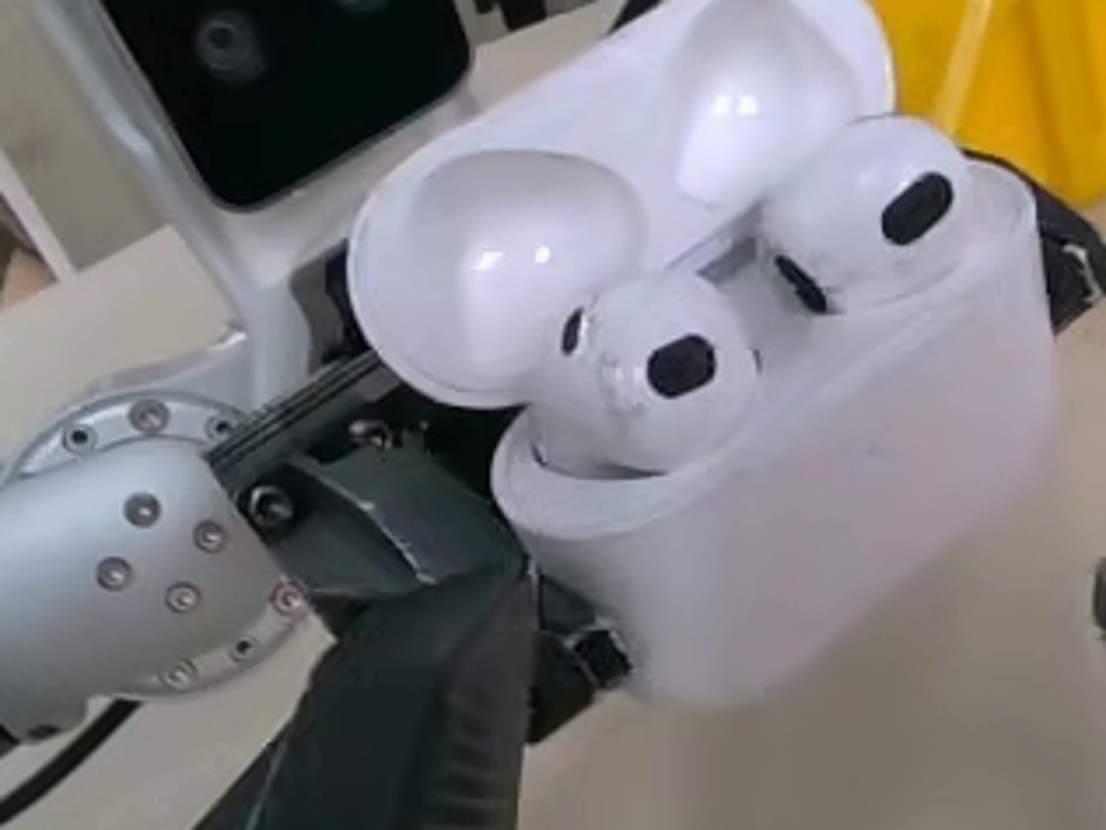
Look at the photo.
**Mirror this picture across its vertical midline: is the white case @ 897,429 now left or right of centre?**
left

**Dragging the earbud @ 866,222 to the left in the image: away from the centre or toward the centre?**
toward the centre

